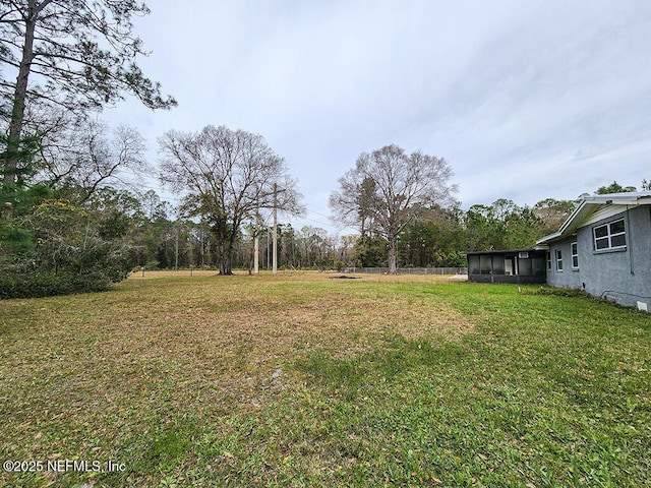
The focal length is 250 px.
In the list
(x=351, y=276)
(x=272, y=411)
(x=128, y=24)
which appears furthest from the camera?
(x=351, y=276)

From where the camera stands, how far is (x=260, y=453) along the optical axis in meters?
1.79

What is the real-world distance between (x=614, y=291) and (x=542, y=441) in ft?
26.3

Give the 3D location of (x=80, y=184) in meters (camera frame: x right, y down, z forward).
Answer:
(-11.94, -2.90, 12.37)

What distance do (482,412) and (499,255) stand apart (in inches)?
670

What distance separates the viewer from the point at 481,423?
2.05 metres

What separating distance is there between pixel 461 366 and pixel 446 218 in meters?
25.9

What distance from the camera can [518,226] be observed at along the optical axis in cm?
3088

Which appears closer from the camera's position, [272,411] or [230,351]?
[272,411]

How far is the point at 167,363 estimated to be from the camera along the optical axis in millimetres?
3250

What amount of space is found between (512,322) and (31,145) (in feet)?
29.4

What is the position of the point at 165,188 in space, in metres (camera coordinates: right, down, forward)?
(-12.05, -4.17, 19.06)

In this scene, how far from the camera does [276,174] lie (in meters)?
21.2

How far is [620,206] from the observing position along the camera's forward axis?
6.41 metres

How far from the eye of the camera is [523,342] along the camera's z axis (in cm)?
390

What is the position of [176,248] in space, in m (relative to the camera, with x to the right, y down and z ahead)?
(-25.80, 0.79, 43.88)

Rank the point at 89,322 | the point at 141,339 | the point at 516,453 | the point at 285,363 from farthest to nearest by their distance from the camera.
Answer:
the point at 89,322 > the point at 141,339 > the point at 285,363 > the point at 516,453

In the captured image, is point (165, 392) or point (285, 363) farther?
point (285, 363)

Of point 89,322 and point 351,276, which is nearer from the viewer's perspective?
point 89,322

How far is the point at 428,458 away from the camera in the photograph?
1705mm

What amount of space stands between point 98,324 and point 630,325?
1007 cm

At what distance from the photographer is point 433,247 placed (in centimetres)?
3822

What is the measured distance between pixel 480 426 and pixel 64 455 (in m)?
3.07
